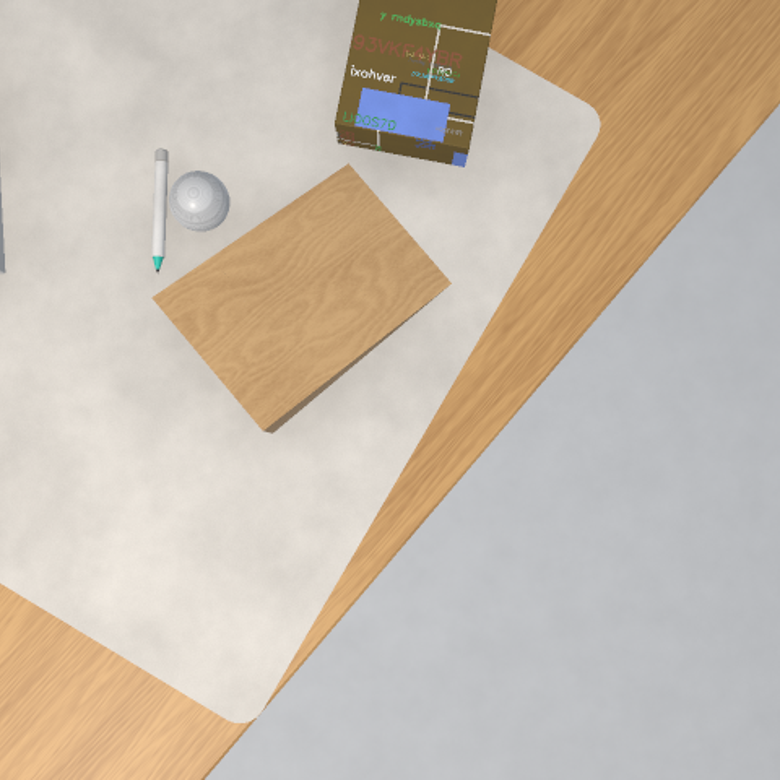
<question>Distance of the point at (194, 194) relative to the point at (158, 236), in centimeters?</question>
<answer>Roughly 4.8 cm.</answer>
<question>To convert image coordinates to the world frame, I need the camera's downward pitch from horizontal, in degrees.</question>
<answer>Roughly 85 degrees.</answer>
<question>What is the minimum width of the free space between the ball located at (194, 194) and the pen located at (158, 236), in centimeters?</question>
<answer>Roughly 1.0 cm.</answer>
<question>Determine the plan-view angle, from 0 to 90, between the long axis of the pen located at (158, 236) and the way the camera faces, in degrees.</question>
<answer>Roughly 1 degree.</answer>
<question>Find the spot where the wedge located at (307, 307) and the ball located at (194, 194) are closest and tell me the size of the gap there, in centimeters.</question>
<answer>Roughly 1.9 cm.</answer>
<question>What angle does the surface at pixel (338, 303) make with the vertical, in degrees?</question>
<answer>Roughly 73 degrees.</answer>
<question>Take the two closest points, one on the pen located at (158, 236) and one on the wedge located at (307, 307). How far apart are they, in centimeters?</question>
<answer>Roughly 2.4 cm.</answer>
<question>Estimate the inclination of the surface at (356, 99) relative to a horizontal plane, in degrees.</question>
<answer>Roughly 0 degrees.</answer>
